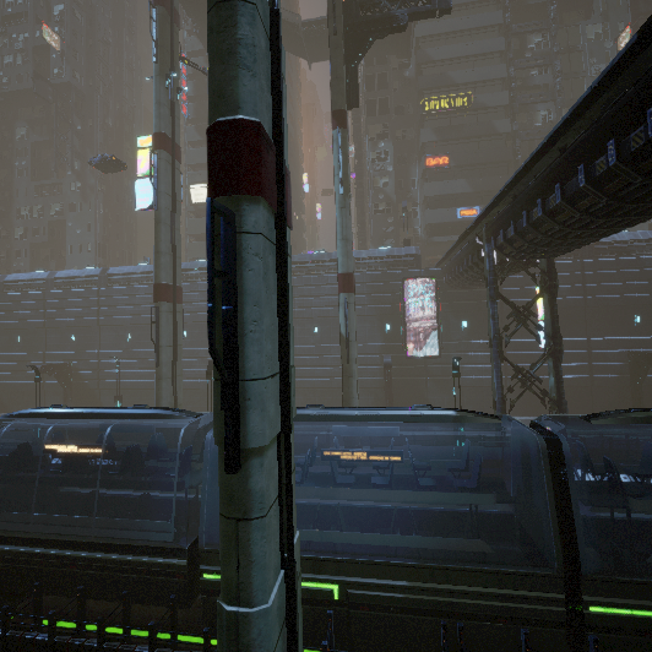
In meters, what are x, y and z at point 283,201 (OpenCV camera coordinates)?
(-0.70, -2.04, 6.24)

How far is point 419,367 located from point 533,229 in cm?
1989

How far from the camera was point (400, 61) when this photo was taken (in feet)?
149

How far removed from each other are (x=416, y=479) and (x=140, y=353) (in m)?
32.8

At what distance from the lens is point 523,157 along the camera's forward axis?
43.5 metres

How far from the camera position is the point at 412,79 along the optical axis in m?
45.0

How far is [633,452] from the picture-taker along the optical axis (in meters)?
20.9

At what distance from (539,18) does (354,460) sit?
2293 inches

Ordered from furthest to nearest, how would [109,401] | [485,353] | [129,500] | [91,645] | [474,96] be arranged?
1. [474,96]
2. [109,401]
3. [485,353]
4. [129,500]
5. [91,645]

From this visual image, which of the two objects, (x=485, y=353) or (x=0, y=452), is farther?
(x=485, y=353)

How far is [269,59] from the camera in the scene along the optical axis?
606 cm

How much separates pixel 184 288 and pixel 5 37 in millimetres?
52246

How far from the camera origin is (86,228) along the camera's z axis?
172 ft

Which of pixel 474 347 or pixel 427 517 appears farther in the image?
pixel 474 347

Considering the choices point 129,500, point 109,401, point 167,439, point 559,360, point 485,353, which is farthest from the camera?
point 109,401

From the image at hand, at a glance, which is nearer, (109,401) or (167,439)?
(167,439)

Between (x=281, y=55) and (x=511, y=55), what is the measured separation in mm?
47681

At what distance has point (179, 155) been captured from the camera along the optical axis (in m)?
23.9

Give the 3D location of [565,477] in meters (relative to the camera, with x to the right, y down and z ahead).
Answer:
(5.14, 3.22, 8.94)

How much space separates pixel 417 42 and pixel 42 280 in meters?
47.9

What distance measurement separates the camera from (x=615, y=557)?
9.25 metres

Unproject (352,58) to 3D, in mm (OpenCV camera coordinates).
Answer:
(1478, -15409, 21679)

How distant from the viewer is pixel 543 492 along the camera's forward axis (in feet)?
29.5
